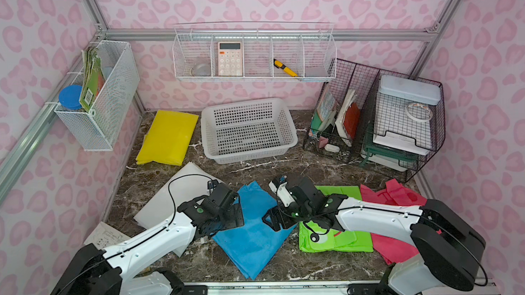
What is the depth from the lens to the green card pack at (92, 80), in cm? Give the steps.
Real size ≈ 17.8 cm
Edge pixels: (90, 112), (95, 47)
Apparent size = √((95 − 90)² + (112 − 47)²) = 65 px
Focal length ≈ 270 px
Depth = focal length × real size / apparent size = 270 × 17.8 / 65 = 73.9 cm
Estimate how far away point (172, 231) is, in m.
0.539
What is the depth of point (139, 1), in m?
0.901
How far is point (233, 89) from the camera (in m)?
1.192
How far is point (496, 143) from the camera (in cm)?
77.2
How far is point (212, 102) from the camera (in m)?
1.247
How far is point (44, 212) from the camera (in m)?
0.717
